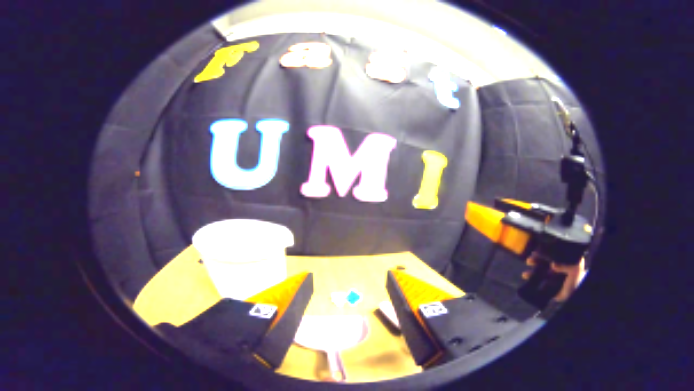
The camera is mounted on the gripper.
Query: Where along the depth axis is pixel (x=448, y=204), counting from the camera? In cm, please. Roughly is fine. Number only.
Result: 81
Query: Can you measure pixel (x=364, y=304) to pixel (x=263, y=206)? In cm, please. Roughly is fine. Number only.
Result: 50
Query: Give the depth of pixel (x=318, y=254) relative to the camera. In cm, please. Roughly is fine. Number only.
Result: 68
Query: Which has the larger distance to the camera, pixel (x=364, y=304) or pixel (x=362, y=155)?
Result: pixel (x=362, y=155)
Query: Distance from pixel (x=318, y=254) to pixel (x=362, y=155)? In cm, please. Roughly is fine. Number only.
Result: 48
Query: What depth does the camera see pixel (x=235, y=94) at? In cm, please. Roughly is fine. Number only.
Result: 44
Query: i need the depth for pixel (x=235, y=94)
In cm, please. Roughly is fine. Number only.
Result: 44
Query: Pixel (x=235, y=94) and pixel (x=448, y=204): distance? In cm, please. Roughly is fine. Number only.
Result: 113
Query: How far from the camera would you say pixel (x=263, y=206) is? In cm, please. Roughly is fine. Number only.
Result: 58
